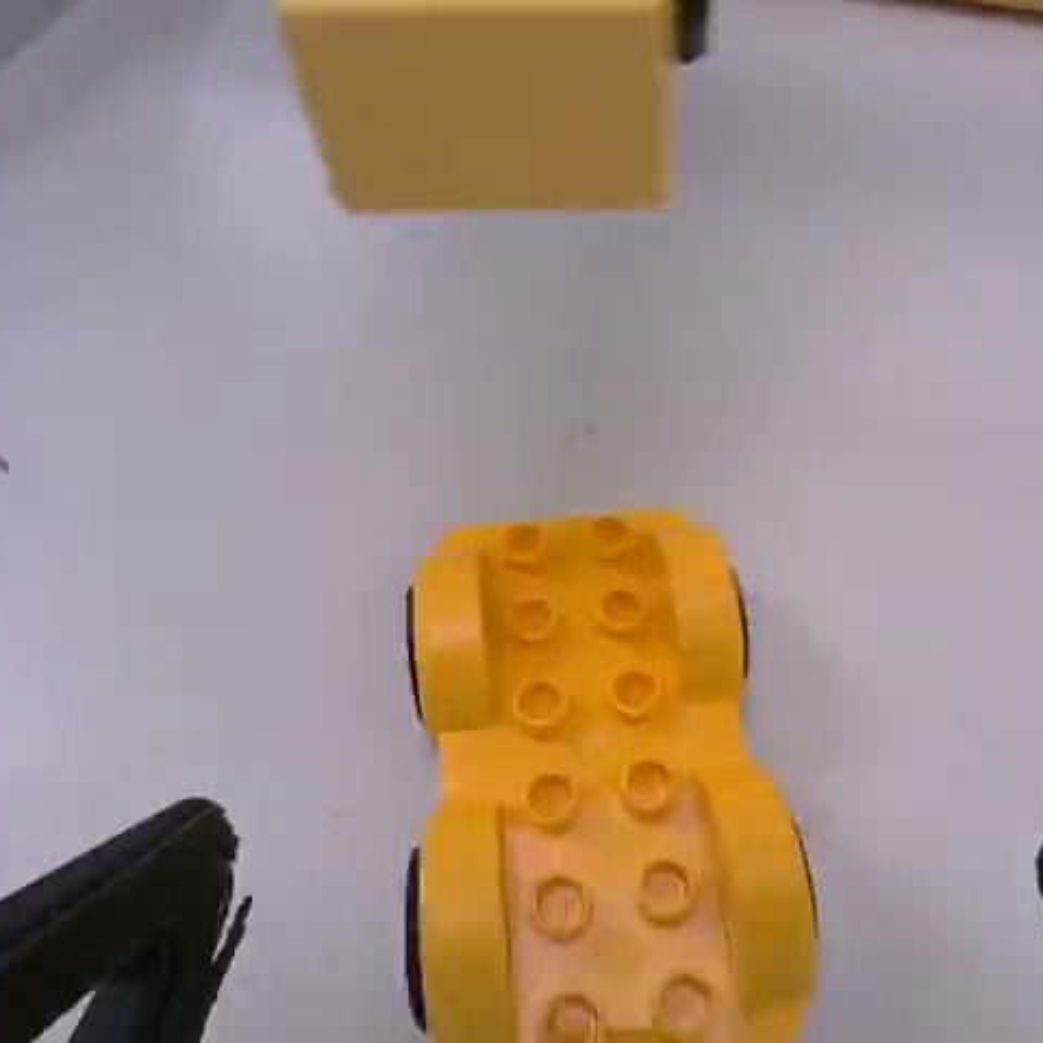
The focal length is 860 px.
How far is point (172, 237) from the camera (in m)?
0.24
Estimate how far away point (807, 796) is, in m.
0.16
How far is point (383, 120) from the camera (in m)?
0.07
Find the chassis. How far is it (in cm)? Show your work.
Position in the image: (592, 761)
Edges: (437, 776), (768, 776)
Size in pixels = 768 − 437 = 331 px
Real size ≈ 5.4 cm
Depth = focal length × real size ÷ size in pixels = 860 × 5.4 ÷ 331 = 14.0 cm
